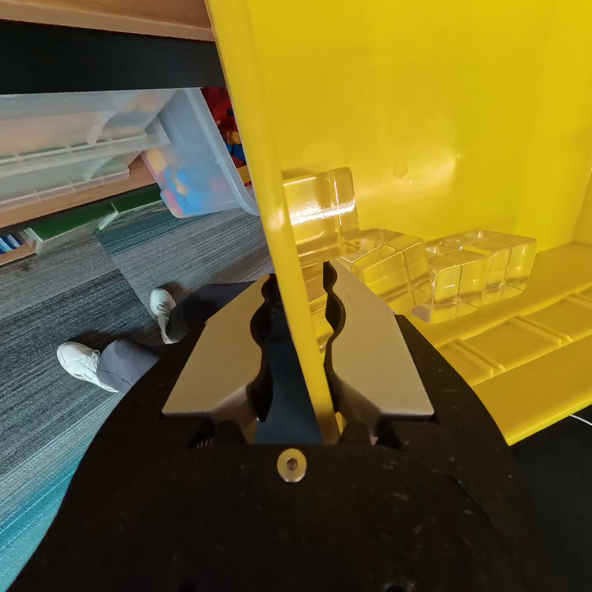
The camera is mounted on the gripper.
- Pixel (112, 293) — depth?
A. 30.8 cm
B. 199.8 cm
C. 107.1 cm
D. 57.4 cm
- C
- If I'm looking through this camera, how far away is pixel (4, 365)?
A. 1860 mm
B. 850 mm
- B
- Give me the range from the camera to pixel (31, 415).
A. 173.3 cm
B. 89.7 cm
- B
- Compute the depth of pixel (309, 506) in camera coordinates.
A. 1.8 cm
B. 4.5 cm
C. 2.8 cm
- B
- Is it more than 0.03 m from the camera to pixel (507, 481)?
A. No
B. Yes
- B
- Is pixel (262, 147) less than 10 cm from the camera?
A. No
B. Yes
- B
